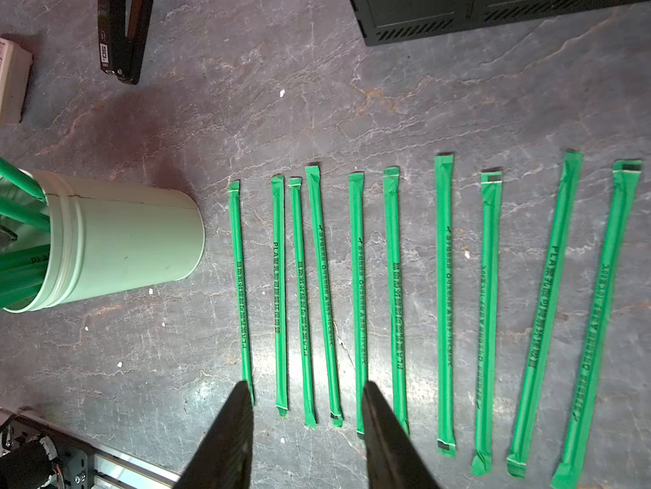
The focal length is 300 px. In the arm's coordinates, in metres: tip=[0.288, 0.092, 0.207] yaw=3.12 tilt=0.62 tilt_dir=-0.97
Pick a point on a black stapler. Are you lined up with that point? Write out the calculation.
Black stapler: pixel (120, 40)
Where the gripper would land if lowered vertically: (392, 297)
Error right in the image ~ -0.318 m
Error up in the image ~ 0.276 m
Image right, in the arm's axes = (cos(yaw), sin(yaw)) = (cos(3.12), sin(3.12)) = (-1.000, 0.022)
Image up, in the arm's axes = (-sin(yaw), cos(yaw)) = (-0.022, -1.000)
Move = error right * image right + error up * image up = -0.318 * (-1.000, 0.022) + 0.276 * (-0.022, -1.000) = (0.312, -0.283) m
New position = tip + move = (0.288, 0.092) + (0.312, -0.283) = (0.600, -0.191) m
Distance to move = sqrt(0.312**2 + (-0.283)**2) = 0.421 m
Lined up (within 0.02 m)? 0.421 >= 0.02, so no
